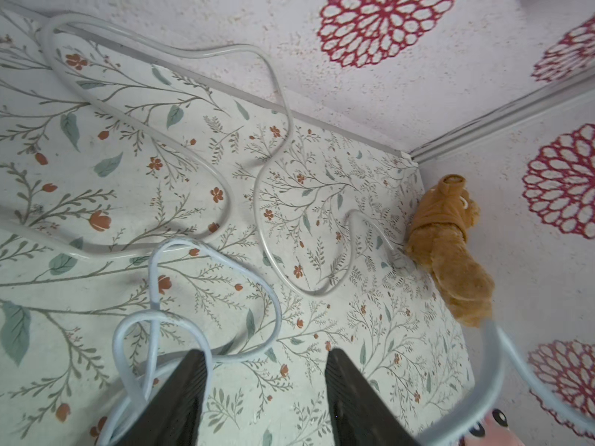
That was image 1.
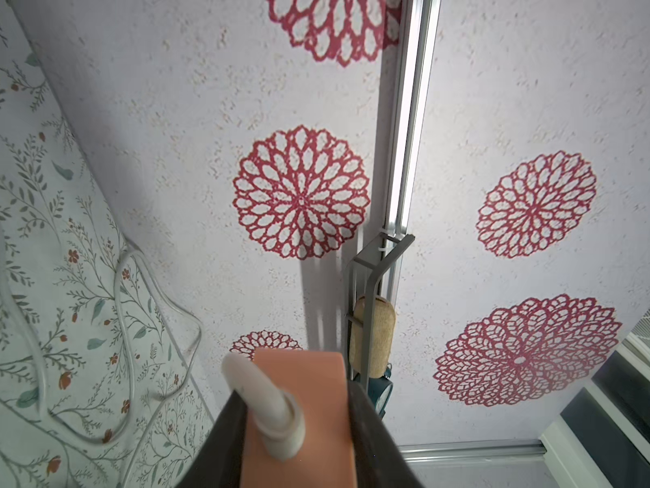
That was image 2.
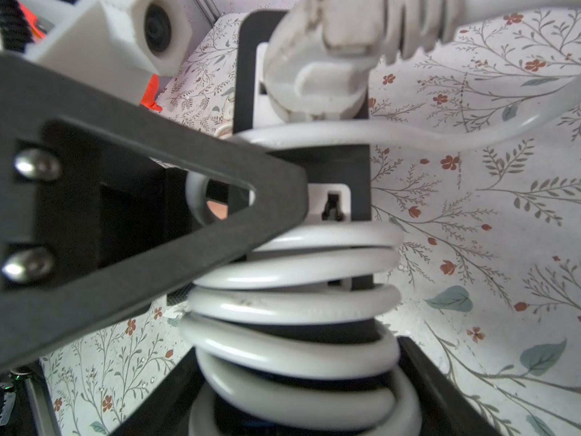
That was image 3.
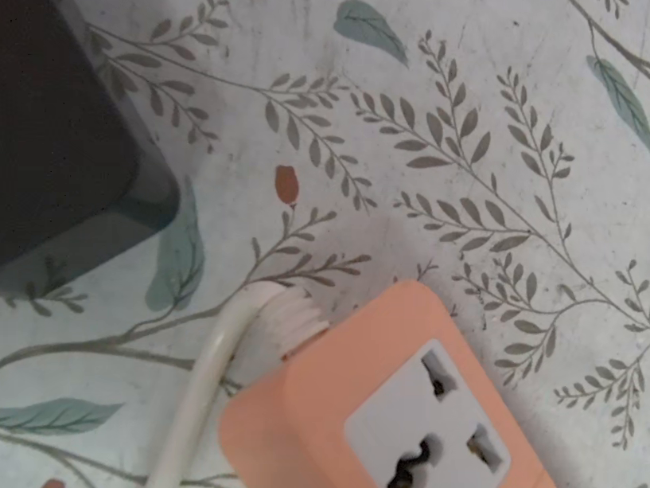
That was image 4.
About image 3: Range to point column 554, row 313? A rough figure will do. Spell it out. seven inches
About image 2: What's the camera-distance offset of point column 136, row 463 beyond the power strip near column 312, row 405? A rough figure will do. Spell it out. eleven inches
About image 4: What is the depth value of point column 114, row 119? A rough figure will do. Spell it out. five inches
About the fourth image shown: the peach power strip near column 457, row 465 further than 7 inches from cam no
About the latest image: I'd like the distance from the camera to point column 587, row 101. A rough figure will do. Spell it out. six inches
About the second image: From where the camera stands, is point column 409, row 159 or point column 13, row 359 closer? point column 13, row 359
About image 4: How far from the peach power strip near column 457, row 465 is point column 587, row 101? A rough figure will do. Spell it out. four inches
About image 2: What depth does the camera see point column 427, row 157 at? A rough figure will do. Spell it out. fifteen inches
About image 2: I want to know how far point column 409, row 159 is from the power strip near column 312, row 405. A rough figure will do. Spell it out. thirteen inches
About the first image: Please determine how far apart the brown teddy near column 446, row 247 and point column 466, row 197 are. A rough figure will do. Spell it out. six inches
